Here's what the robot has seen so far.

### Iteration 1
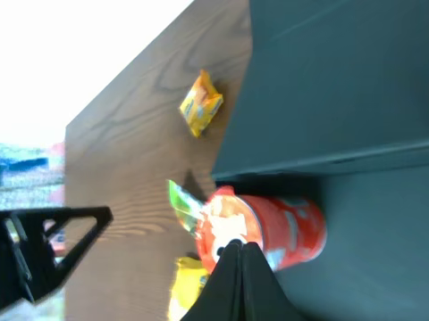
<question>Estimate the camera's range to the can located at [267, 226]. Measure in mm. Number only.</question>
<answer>211</answer>

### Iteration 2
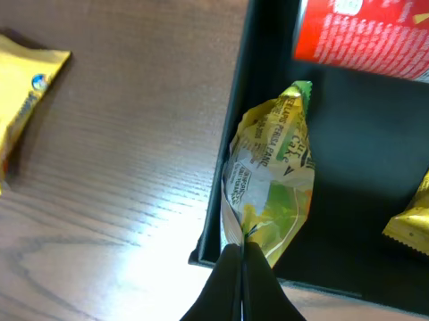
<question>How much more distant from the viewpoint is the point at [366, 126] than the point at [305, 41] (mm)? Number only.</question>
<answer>50</answer>
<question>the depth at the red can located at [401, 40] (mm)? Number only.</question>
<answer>122</answer>
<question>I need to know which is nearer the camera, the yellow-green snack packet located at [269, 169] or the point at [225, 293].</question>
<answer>point at [225, 293]</answer>
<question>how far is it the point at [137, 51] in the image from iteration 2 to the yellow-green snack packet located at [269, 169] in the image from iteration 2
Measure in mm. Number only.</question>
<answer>137</answer>
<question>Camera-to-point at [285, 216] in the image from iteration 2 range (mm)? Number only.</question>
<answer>115</answer>

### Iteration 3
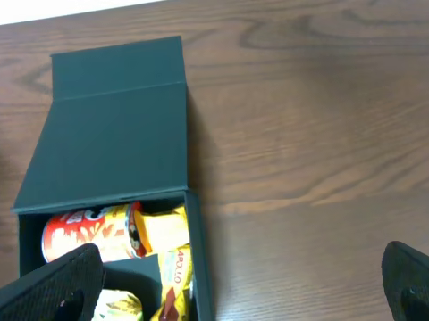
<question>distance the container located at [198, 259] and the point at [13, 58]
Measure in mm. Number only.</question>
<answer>420</answer>
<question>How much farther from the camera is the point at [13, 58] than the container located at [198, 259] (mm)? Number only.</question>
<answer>124</answer>
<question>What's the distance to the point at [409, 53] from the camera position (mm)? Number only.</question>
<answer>413</answer>
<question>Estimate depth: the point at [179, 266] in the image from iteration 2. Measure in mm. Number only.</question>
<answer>227</answer>
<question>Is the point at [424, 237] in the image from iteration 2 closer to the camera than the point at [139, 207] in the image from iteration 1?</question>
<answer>Yes</answer>

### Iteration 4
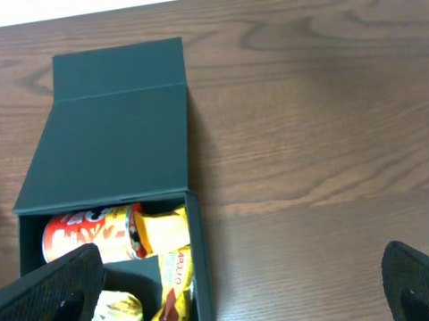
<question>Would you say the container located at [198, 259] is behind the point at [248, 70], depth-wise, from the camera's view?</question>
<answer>No</answer>
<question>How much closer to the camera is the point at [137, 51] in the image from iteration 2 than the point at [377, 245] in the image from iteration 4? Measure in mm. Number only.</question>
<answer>165</answer>
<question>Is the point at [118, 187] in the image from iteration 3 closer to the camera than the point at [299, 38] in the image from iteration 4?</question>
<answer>Yes</answer>
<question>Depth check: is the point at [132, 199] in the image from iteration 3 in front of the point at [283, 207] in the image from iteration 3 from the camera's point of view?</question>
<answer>Yes</answer>
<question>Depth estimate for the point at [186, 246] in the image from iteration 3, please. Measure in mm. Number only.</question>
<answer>380</answer>
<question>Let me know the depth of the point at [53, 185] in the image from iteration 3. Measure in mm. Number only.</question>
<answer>355</answer>
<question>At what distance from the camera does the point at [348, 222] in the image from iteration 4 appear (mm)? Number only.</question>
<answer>382</answer>
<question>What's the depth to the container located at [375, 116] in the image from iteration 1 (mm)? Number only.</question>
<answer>179</answer>
